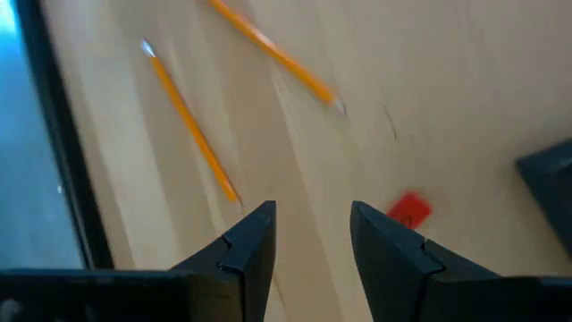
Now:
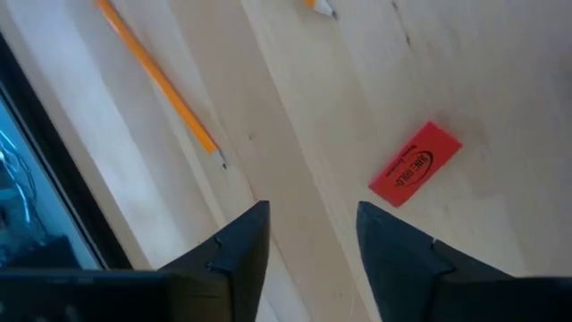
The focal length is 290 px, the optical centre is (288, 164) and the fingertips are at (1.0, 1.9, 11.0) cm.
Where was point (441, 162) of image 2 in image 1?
[417, 223]
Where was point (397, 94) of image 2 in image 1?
[386, 168]
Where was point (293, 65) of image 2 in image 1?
[311, 141]
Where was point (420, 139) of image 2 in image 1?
[402, 203]
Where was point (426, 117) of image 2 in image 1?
[407, 187]
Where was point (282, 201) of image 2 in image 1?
[288, 245]
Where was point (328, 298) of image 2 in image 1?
out of view
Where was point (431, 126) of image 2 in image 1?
[410, 192]
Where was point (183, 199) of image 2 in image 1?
[197, 240]
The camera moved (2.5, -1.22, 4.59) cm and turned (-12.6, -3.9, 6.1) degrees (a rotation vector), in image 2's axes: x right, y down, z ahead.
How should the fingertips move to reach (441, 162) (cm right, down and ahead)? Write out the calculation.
In image 1: (417, 223)
Lens distortion: small
Without the rotation = (417, 223) rotated by (12.6, 3.9, -6.1) degrees = (442, 144)
Parallax in y = 144 - 162 = -18 px
Pixels from centre = 144 - 164 = -20 px
Depth = (focal length * move down - pixels from centre * move ahead) / parallax = (290 * (-1.22) - (-20) * 4.59) / (-18) = (-353.8 - (-91.8)) / (-18) = -262 / (-18) = 14.6 cm
Right of the camera = (x - centre x) * depth / focal length = (441 - 288) * 14.6 / 290 = 7.7 cm
Down from the camera = (y - centre y) * depth / focal length = (162 - 164) * 14.6 / 290 = -0.1 cm
From the fingertips = (right, down, depth) - fingertips = (7.7, -0.1, 14.6) - (1.0, 1.9, 11.0) = (6.7, -2.0, 3.6) cm
If I closed now, would that point be between the fingertips? no
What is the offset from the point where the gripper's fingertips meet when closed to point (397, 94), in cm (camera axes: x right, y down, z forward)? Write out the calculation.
In image 1: (386, 168)
Lens distortion: small
Without the rotation = (386, 168) rotated by (12.6, 3.9, -6.1) degrees = (408, 90)
Parallax in x = 408 - 397 = 11 px
Pixels from centre = 408 - 288 = 120 px
Depth = (focal length * move right - pixels from centre * move ahead) / parallax = (290 * 2.5 - 120 * 4.59) / 11 = (725 - 550.8) / 11 = 174.2 / 11 = 15.8 cm
Right of the camera = (x - centre x) * depth / focal length = (397 - 288) * 15.8 / 290 = 5.9 cm
Down from the camera = (y - centre y) * depth / focal length = (94 - 164) * 15.8 / 290 = -3.8 cm
From the fingertips = (right, down, depth) - fingertips = (5.9, -3.8, 15.8) - (1.0, 1.9, 11.0) = (4.9, -5.7, 4.8) cm
If I closed now, would that point be between the fingertips? no
